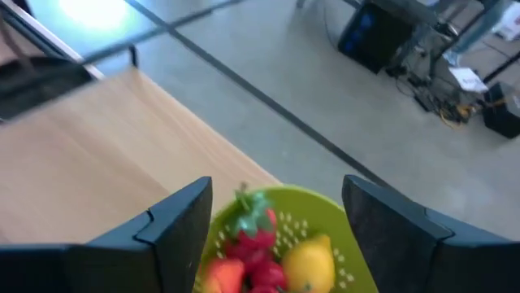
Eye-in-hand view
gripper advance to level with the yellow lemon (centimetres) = 6.1
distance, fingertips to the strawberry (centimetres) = 7.9
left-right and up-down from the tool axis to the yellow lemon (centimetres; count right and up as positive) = +2.8, -10.1
